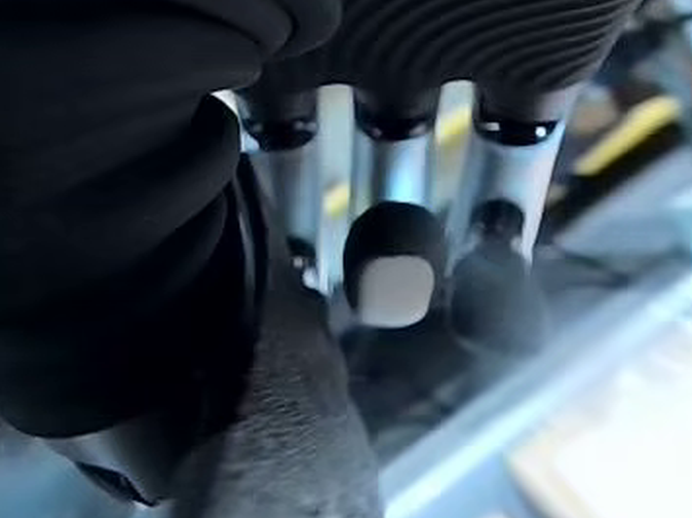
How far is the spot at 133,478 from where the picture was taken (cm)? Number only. 8.2
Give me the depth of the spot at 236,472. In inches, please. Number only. 2.3
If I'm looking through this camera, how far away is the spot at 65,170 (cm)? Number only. 5.2
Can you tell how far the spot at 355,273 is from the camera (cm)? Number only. 11.7
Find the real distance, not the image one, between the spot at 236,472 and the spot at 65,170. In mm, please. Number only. 33
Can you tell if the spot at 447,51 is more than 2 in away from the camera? Yes.
